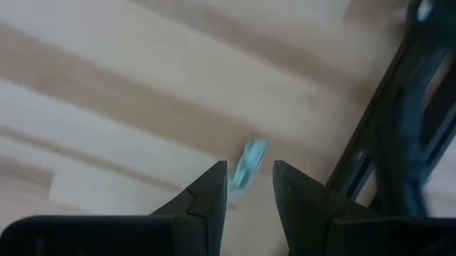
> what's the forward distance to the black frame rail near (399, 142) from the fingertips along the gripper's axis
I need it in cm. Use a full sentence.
The along-axis distance from the fingertips to the black frame rail near (399, 142) works out to 6.7cm.
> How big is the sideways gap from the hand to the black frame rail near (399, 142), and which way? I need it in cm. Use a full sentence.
The side-to-side move that centers the gripper on the black frame rail near (399, 142) is 12.1cm to the right.
